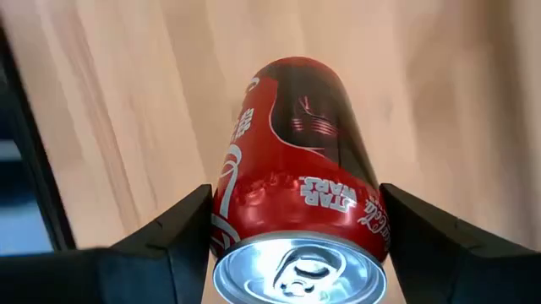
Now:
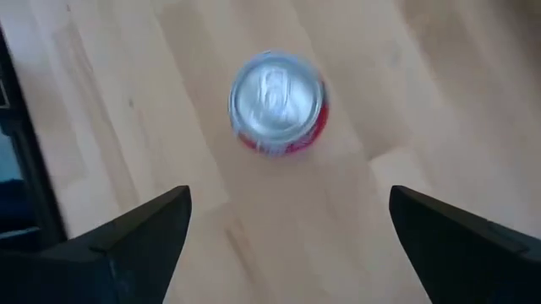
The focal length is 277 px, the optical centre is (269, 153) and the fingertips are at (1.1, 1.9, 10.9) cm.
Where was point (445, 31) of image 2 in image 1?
[436, 99]
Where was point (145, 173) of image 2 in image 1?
[143, 182]
